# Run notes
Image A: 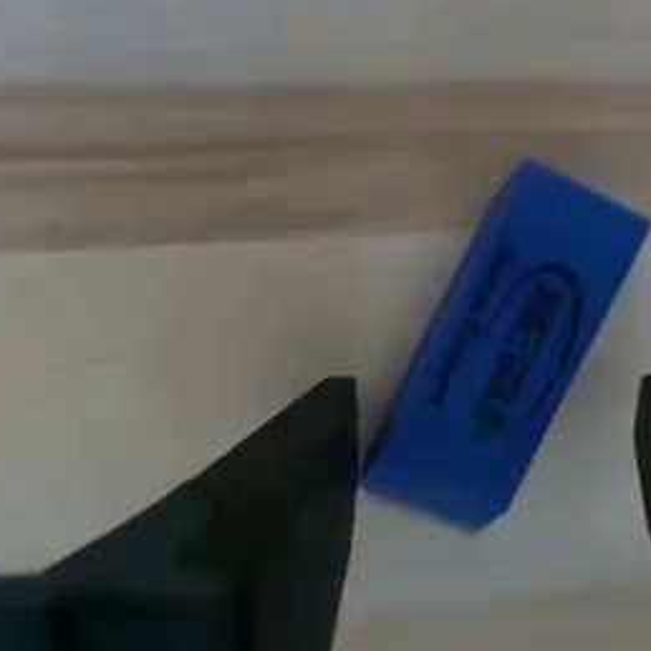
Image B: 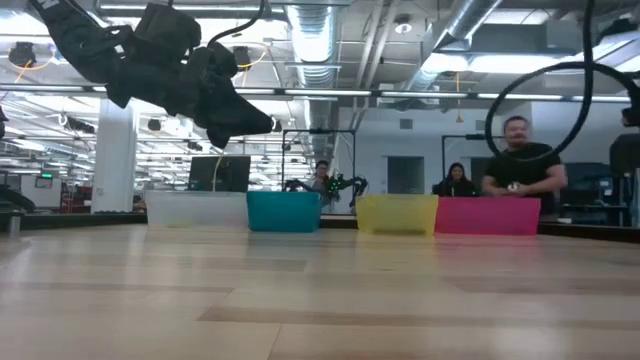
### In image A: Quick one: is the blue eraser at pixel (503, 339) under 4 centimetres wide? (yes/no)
yes

